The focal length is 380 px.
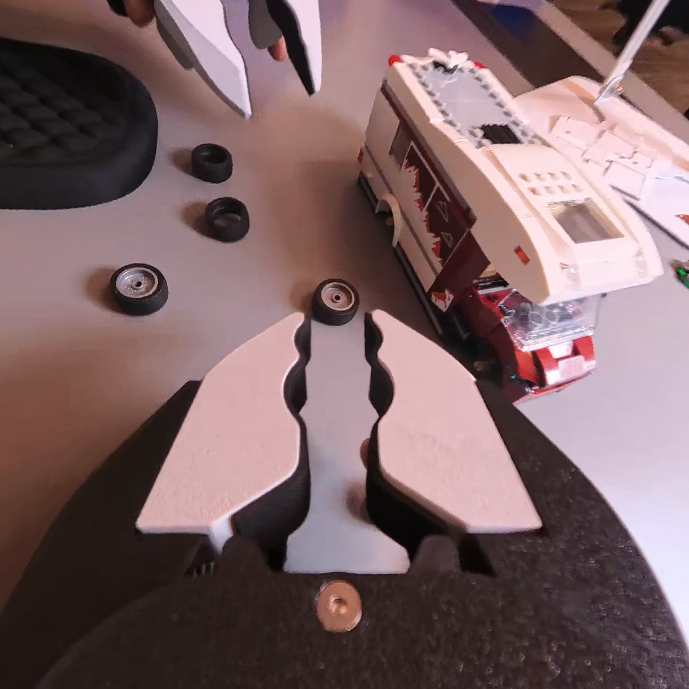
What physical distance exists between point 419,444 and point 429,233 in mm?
148

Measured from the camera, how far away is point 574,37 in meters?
0.504

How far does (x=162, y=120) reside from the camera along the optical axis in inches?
9.77

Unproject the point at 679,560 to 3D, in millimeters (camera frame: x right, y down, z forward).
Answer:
(157, 101, 181)

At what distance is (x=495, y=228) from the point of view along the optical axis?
158 millimetres

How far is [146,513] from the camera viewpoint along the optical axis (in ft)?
0.212

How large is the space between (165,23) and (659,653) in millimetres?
253

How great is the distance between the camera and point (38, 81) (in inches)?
8.36

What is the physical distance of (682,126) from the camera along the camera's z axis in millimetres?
434

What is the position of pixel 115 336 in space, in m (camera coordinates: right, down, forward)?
(-0.105, -0.004, 0.172)

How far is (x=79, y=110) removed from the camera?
8.20 inches

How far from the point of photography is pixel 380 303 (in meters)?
0.216

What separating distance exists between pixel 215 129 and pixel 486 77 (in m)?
0.174

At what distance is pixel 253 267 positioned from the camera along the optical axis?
0.681 ft

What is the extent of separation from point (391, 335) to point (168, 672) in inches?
3.42

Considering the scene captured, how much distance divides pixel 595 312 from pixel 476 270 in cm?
6.0

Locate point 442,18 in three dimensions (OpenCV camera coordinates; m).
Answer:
(0.114, -0.381, 0.440)

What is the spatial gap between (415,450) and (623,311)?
0.255 meters
